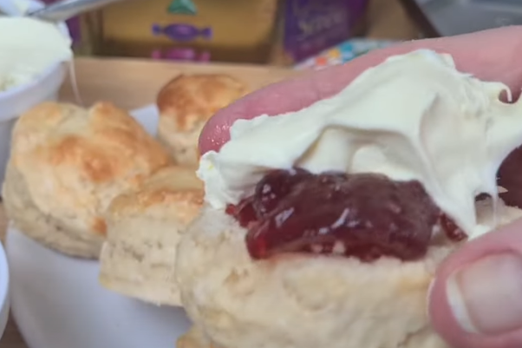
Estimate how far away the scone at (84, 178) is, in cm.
24.1
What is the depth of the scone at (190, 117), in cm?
26.3
